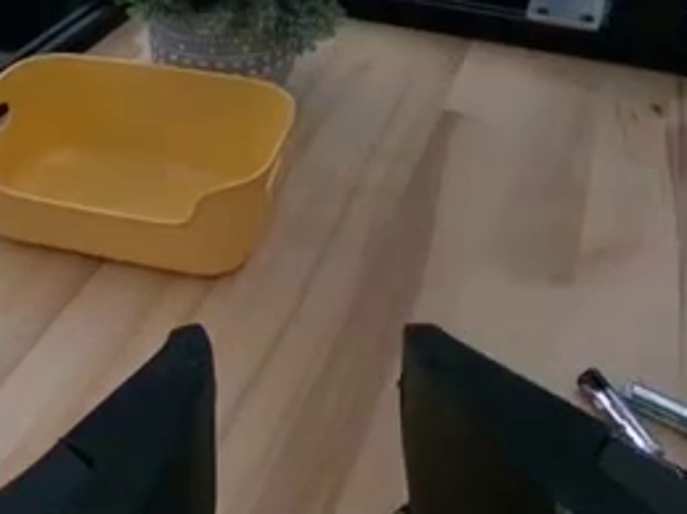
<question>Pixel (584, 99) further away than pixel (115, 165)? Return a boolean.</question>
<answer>True</answer>
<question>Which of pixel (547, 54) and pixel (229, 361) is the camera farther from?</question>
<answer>Pixel (547, 54).</answer>
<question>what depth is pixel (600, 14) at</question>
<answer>0.630 meters.</answer>
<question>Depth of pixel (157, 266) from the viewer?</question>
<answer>0.393 meters.</answer>
